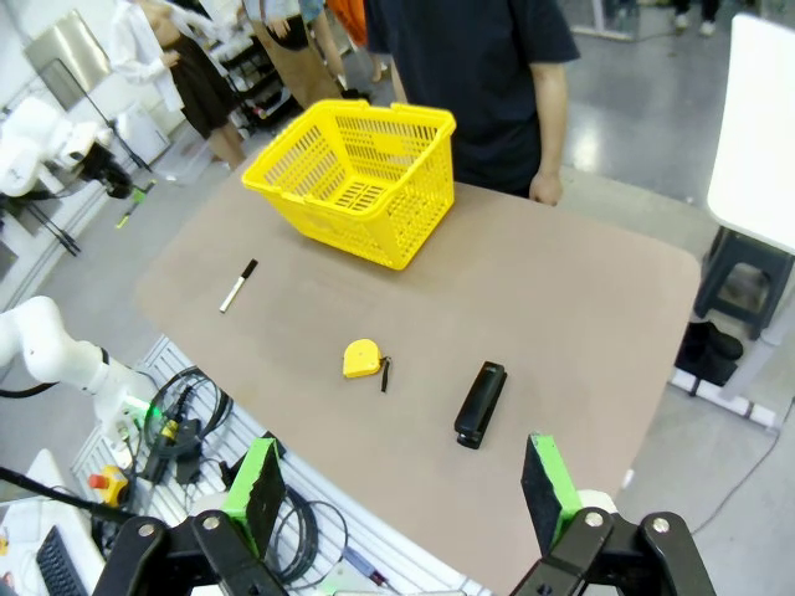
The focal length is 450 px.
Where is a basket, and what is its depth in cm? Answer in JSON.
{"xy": [357, 174], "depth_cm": 97.4}
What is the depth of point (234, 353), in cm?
82.9
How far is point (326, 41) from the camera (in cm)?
262.0
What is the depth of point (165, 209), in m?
3.146
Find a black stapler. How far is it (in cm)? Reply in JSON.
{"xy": [473, 419], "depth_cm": 56.8}
